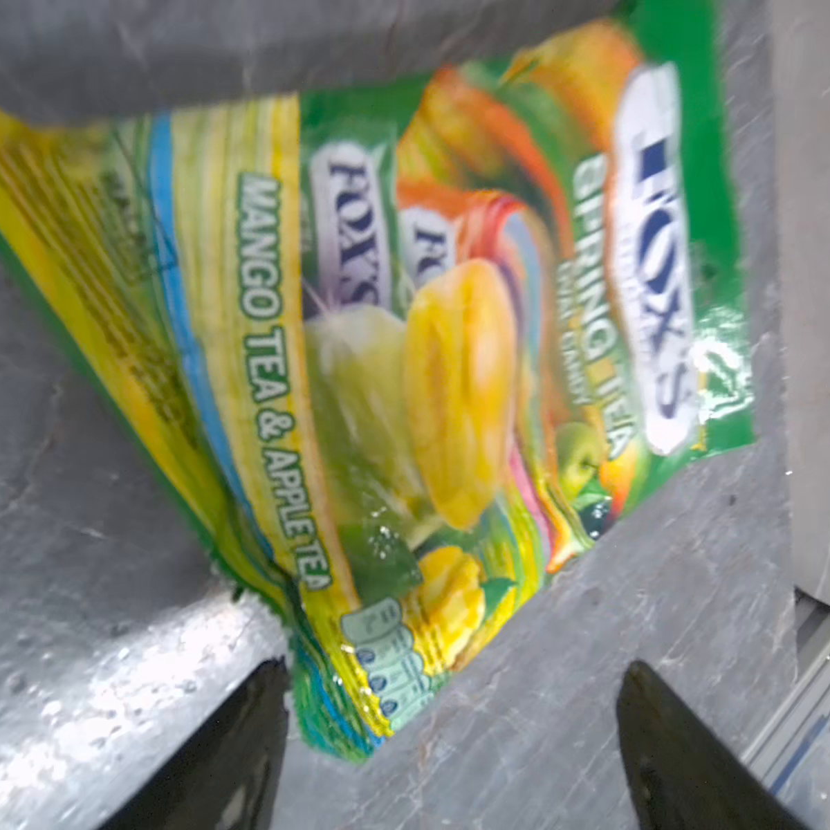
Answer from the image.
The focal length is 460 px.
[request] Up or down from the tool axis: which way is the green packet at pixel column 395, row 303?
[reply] up
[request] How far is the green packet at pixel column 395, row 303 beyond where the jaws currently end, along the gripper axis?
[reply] approximately 2.3 centimetres
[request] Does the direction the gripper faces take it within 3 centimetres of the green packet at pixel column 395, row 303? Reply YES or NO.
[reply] NO
